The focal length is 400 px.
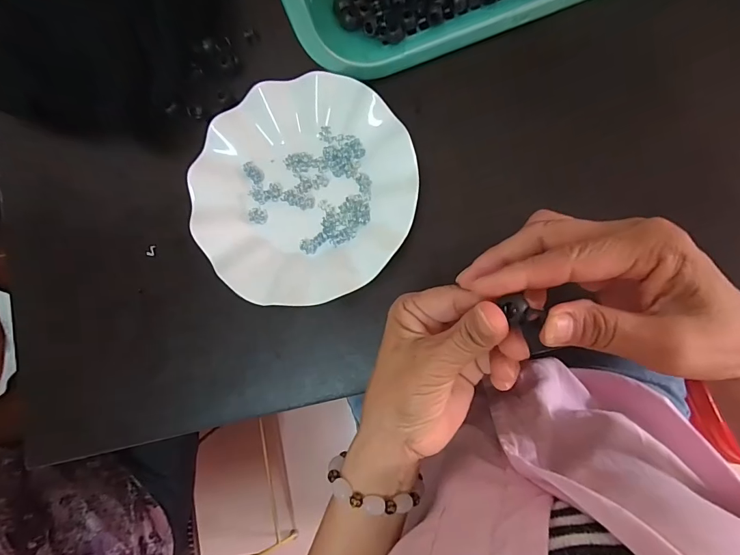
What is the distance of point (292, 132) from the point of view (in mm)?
343

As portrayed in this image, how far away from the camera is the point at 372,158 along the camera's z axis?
328 millimetres

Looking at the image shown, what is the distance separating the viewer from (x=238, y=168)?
13.69 inches

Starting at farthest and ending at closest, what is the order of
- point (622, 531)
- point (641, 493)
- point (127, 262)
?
point (127, 262) → point (641, 493) → point (622, 531)

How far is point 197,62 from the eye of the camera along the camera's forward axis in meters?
0.362

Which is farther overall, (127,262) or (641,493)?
(127,262)

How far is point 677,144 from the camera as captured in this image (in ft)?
1.031

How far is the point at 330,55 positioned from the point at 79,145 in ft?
0.776

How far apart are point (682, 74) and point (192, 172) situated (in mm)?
414

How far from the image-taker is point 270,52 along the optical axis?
372mm

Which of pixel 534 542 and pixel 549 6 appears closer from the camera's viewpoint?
pixel 534 542

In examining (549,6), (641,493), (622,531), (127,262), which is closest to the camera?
(622,531)

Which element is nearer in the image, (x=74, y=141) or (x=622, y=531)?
(x=622, y=531)

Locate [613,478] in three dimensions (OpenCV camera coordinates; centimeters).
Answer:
(12.9, 10.6, 21.2)

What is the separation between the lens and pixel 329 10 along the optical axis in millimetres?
324

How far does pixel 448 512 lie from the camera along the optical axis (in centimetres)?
21.7

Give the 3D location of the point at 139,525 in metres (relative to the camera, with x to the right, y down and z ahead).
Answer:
(-0.347, 0.373, 0.603)

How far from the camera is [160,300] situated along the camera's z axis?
13.99 inches

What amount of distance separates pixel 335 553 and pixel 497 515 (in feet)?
0.386

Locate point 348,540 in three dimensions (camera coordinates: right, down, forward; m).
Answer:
(-0.013, 0.166, 0.253)

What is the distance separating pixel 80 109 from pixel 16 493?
48.8cm

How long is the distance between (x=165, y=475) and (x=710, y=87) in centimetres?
86.5

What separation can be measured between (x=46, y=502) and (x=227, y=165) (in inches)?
21.11
